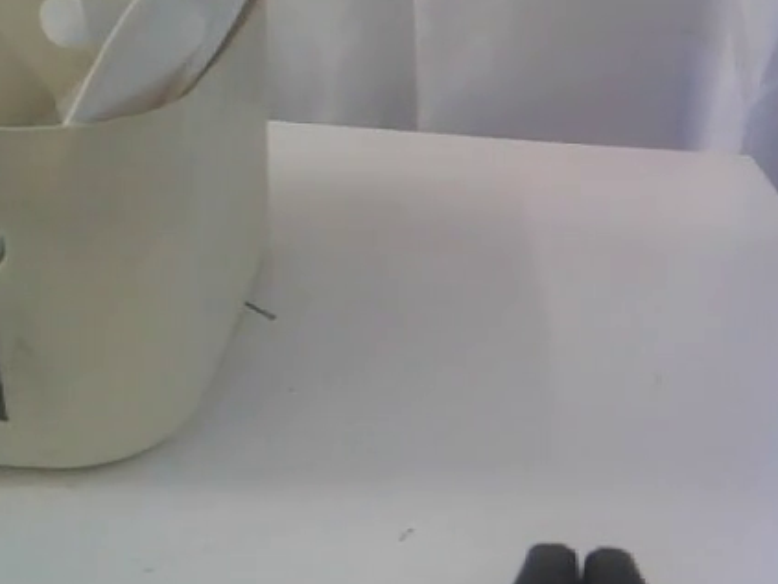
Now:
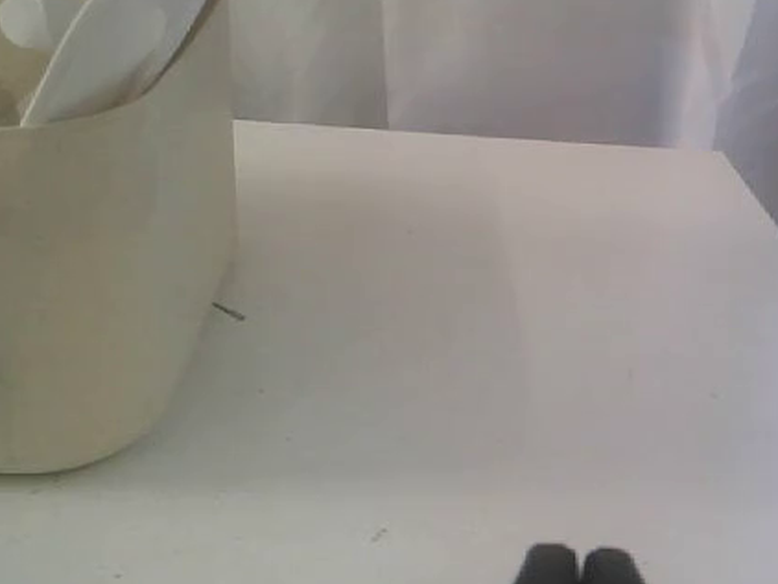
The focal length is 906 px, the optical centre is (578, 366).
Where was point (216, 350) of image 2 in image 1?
[248, 349]
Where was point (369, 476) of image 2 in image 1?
[398, 476]
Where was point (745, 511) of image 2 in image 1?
[772, 518]
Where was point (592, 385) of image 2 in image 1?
[619, 389]
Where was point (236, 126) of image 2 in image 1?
[271, 127]
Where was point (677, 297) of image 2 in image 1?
[704, 302]
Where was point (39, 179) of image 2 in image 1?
[81, 178]
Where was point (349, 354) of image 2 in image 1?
[378, 354]
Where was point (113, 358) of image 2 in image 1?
[149, 355]
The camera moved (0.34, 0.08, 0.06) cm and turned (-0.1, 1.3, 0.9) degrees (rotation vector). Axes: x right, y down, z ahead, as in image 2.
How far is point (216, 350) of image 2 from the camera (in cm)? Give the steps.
Match in image 1: (248, 349)
Lens distortion: small
With the camera's turn undone = (248, 349) rotated by (0.1, -1.3, -0.9) degrees = (224, 353)
Shift in x = 224 − 216 = 8 px, too small to triangulate
Depth ≈ 42.3 cm
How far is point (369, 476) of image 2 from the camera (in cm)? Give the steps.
Match in image 1: (398, 476)
Lens distortion: small
With the camera's turn undone = (398, 476) rotated by (0.1, -1.3, -0.9) degrees = (378, 478)
Shift in x = 378 − 369 = 9 px, too small to triangulate
Depth ≈ 36.6 cm
